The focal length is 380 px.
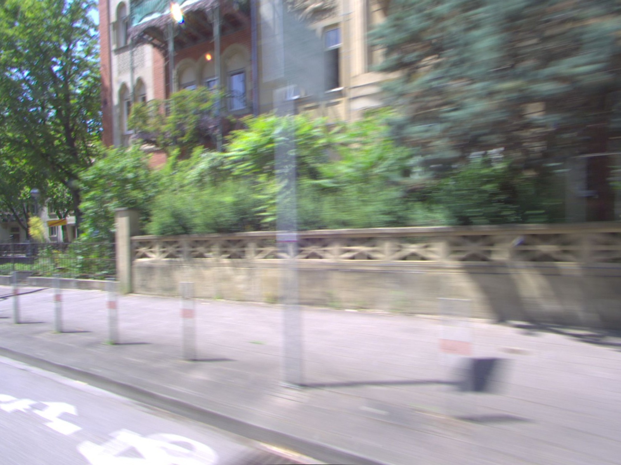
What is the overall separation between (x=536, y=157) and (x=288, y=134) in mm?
6292

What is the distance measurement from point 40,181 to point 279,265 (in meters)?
36.0

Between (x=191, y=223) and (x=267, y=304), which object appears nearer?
(x=267, y=304)

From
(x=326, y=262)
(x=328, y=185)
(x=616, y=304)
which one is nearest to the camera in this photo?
(x=616, y=304)

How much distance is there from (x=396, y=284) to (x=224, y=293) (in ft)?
12.2

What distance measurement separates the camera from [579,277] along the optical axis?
17.1ft

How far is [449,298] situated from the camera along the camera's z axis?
598cm

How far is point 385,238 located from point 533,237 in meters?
2.23

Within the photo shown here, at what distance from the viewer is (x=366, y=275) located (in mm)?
6580

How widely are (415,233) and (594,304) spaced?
2.55m

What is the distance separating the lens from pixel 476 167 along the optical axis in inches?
322

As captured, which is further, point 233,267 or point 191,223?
point 191,223

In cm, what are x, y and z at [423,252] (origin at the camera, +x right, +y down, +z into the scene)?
(183, 32, 620)

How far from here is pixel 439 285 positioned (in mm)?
6053

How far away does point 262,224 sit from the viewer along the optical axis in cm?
827

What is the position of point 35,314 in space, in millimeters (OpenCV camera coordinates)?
(-5402, 1558, 7423)

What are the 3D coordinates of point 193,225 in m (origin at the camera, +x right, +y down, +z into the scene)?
(-2.64, -0.15, 8.57)

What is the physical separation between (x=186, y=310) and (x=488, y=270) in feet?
17.6

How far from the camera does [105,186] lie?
10.4 meters

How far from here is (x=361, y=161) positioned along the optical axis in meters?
9.19

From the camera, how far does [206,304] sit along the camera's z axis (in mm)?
7685

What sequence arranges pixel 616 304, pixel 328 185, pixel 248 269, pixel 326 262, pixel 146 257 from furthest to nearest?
pixel 146 257 → pixel 328 185 → pixel 248 269 → pixel 326 262 → pixel 616 304

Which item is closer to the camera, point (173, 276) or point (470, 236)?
point (470, 236)
